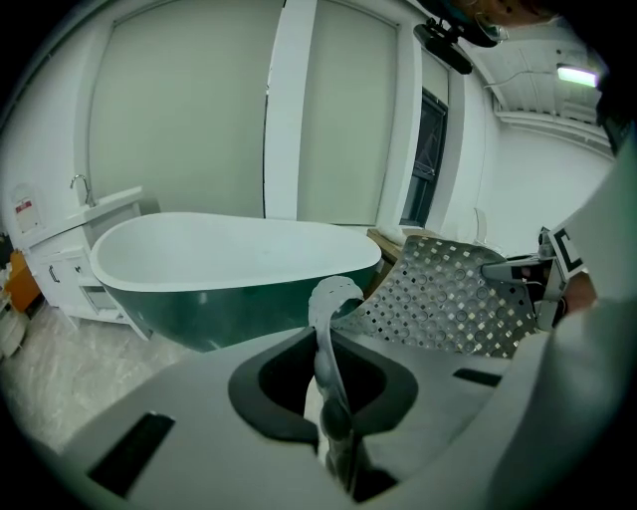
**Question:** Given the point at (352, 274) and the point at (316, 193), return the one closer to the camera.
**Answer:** the point at (352, 274)

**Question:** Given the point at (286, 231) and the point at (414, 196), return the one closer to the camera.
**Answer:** the point at (286, 231)

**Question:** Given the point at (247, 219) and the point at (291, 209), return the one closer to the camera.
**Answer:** the point at (247, 219)

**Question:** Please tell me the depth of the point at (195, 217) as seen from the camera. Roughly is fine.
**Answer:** 70 cm

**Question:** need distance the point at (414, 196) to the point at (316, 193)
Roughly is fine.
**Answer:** 132 cm

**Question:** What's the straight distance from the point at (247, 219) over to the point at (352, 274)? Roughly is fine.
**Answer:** 68 cm

